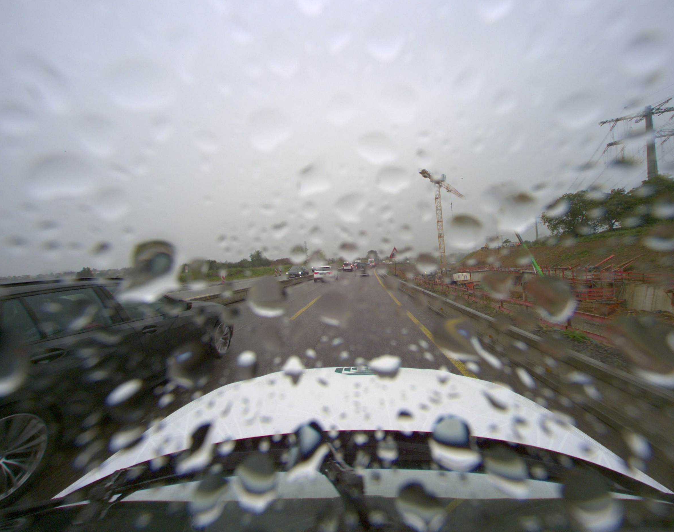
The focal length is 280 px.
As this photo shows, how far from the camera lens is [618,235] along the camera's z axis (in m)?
44.2

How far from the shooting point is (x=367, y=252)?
27.0 metres

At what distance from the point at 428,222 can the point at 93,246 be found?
78.0 ft

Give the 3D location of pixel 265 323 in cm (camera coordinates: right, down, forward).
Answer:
(-183, 149, 735)

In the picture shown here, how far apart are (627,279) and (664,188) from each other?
174 feet

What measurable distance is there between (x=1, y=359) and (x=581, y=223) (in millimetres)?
96597

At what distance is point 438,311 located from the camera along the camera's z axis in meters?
7.67

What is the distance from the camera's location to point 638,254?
35368 mm

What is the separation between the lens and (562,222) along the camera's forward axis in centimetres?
7389

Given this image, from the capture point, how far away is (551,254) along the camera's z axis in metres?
56.5

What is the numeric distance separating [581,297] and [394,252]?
2503 centimetres

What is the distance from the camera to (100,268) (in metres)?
14.8

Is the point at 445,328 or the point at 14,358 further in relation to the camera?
the point at 445,328

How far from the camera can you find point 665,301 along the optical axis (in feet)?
85.3

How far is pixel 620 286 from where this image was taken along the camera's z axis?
31459 millimetres

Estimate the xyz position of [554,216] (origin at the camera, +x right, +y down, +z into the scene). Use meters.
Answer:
(62.95, -14.05, 75.89)

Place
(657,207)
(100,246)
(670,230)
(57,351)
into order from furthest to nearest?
1. (657,207)
2. (670,230)
3. (100,246)
4. (57,351)

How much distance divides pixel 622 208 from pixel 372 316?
264 feet

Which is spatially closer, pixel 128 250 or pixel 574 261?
pixel 128 250

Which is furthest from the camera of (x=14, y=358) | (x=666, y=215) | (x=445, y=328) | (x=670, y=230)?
(x=666, y=215)

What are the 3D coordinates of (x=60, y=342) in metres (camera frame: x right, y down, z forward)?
(-2.15, 0.59, 2.30)

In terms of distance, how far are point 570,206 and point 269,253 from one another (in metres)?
81.6

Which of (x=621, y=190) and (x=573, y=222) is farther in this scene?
(x=573, y=222)
